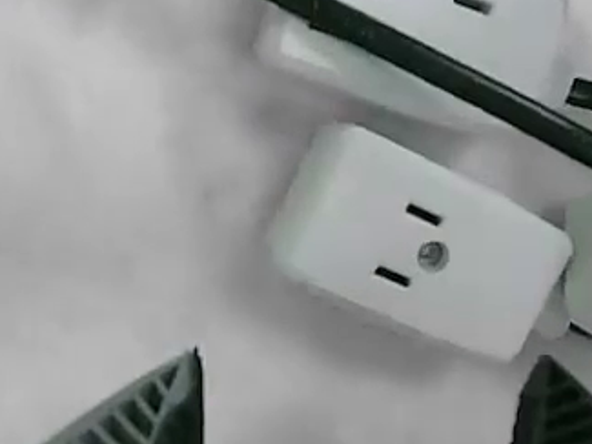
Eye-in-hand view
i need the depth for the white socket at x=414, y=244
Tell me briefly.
Depth: 15.1 cm.

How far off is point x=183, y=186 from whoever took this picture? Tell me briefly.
I'd say 16.2 cm.

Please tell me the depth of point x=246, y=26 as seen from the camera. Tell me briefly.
It's about 16.2 cm away.

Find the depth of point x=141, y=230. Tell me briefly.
Looks like 16.1 cm.

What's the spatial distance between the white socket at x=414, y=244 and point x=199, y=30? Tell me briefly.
5.9 cm

